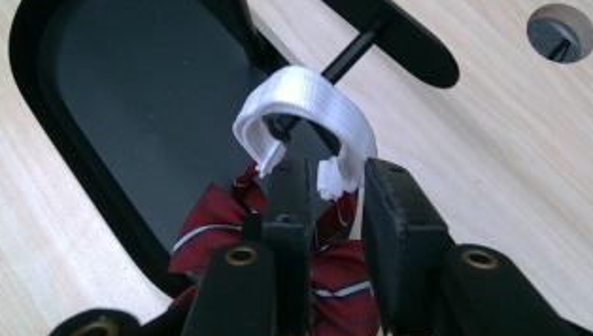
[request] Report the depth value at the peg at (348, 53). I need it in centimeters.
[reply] approximately 11.0 cm
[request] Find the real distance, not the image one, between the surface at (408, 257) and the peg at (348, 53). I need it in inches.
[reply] approximately 2.4 in
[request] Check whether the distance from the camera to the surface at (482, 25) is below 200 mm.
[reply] no
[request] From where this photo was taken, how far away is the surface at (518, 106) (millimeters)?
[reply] approximately 290 mm
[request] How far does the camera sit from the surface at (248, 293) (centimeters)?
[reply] approximately 6.1 cm
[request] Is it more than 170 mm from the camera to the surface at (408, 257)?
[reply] no
